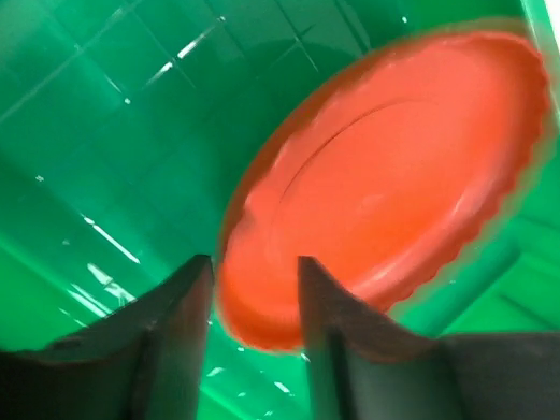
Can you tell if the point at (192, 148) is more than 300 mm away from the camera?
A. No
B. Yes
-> A
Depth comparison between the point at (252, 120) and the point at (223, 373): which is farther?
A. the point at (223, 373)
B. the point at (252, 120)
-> A
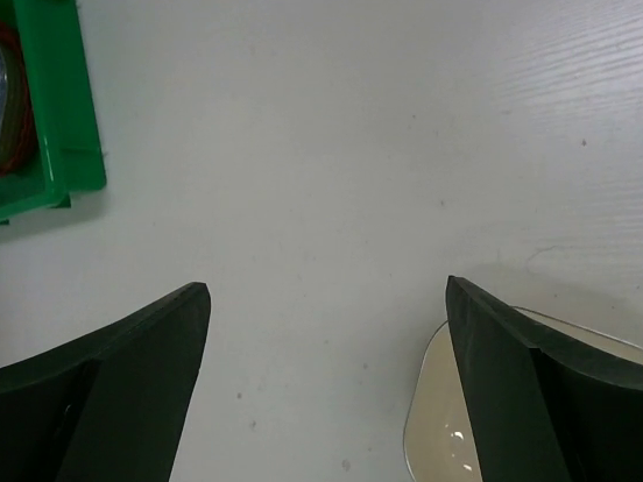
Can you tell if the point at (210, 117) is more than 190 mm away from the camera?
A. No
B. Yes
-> B
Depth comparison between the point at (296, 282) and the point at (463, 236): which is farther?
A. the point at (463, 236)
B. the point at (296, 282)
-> B
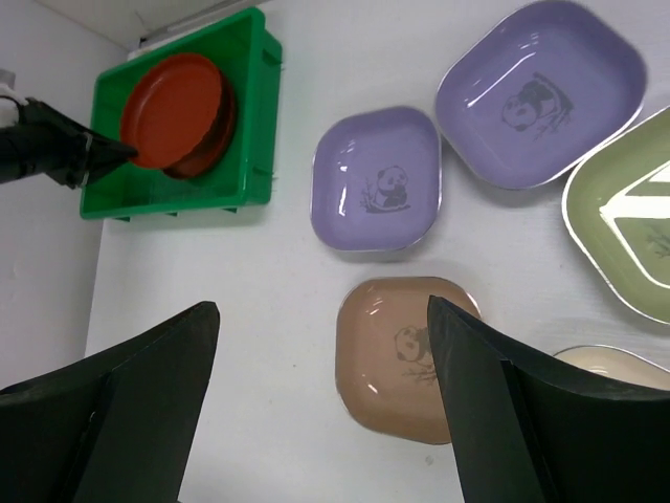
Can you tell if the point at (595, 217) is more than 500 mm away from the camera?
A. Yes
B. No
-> B
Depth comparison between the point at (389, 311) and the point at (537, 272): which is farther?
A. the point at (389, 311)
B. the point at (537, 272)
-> A
